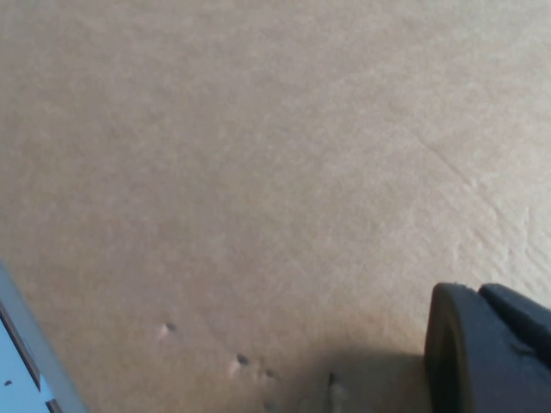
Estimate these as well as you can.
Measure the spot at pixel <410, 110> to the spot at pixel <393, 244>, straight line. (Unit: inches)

2.1 inches

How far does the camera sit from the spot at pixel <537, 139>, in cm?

17.2 centimeters

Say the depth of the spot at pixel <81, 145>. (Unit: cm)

13.7 centimeters

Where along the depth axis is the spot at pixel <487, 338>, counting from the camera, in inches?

3.6 inches

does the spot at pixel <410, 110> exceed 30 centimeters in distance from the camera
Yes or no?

no

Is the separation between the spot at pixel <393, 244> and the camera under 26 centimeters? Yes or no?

yes

